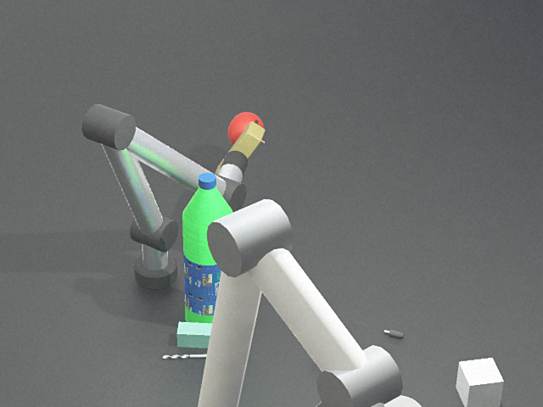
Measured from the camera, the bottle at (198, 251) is 240 cm away.
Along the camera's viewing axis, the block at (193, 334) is 245 cm out.
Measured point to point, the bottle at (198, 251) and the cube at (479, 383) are 53 cm apart.
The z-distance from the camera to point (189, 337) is 246 cm.
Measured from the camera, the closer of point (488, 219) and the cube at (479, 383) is the cube at (479, 383).
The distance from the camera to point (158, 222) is 252 cm.
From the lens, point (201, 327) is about 247 cm away.
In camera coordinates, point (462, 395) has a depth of 236 cm.
